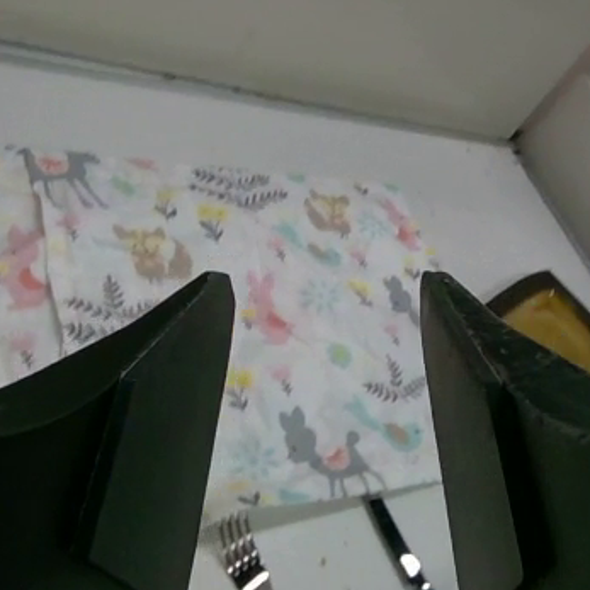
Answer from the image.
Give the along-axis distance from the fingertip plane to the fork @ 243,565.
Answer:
1.3 cm
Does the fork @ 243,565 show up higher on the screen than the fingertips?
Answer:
no
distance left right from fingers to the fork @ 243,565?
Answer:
6.4 cm left
